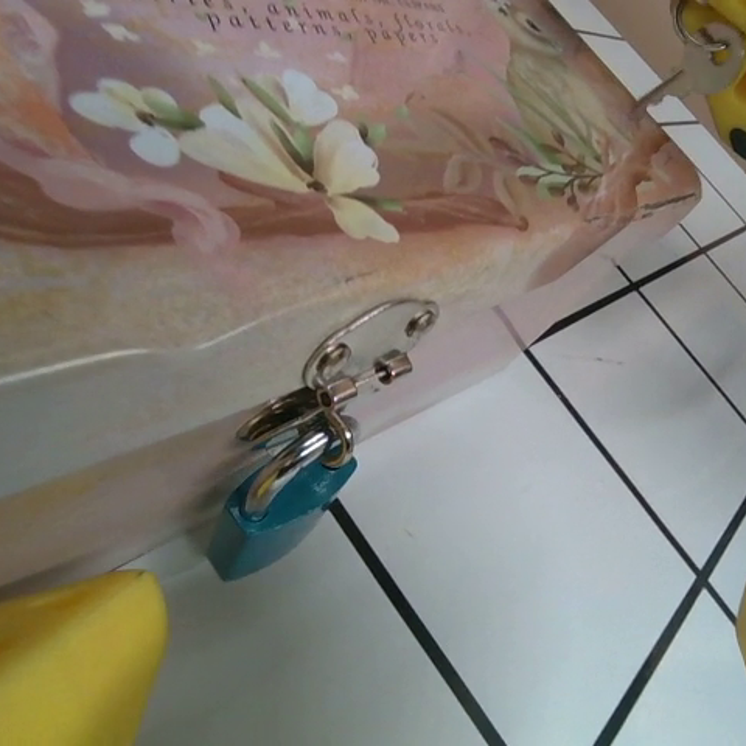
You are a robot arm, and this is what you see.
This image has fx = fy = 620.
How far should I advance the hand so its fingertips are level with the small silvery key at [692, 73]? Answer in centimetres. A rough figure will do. roughly 9 cm
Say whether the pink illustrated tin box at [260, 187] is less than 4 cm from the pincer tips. no
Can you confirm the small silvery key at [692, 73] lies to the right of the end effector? yes
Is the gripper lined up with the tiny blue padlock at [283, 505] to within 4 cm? yes
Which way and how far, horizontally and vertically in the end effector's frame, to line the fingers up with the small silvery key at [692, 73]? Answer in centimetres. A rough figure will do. right 6 cm; up 7 cm
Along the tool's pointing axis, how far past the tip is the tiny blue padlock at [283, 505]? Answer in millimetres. roughly 16 mm
